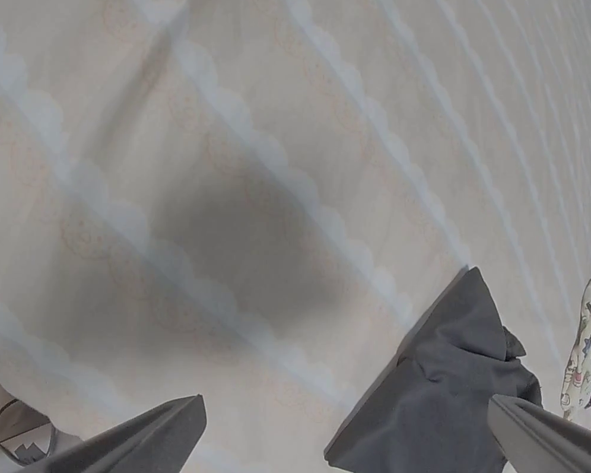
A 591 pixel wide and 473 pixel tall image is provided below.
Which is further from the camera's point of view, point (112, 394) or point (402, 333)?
point (402, 333)

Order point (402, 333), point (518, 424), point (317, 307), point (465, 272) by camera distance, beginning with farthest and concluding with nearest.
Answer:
point (465, 272) > point (402, 333) > point (317, 307) > point (518, 424)

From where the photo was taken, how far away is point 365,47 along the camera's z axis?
0.19 metres

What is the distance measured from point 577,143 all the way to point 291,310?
552 millimetres

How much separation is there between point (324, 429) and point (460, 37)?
34.8 cm

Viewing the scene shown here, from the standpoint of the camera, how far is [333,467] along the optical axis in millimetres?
194

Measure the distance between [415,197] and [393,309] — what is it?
0.08 metres

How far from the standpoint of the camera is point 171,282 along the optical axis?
14.7 centimetres

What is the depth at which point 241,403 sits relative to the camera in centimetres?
16.4

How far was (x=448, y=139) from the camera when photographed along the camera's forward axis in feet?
0.75

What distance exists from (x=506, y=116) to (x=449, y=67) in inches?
3.98

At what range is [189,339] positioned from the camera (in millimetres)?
151

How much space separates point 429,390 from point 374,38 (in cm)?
26.3

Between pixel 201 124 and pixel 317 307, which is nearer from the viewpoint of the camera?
pixel 201 124

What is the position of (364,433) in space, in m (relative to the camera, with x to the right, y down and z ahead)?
(0.045, 0.139, 0.189)

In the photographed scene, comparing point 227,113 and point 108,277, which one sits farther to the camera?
point 227,113

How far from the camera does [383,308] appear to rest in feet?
0.68

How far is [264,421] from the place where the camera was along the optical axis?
17.0 cm

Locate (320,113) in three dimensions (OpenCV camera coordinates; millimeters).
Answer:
(13, -73, 177)

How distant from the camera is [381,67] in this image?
19.5 centimetres

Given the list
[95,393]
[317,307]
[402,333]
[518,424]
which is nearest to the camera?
[518,424]

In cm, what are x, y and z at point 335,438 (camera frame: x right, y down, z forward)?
(2.5, 14.5, 19.4)

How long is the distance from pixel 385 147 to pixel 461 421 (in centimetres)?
24.6
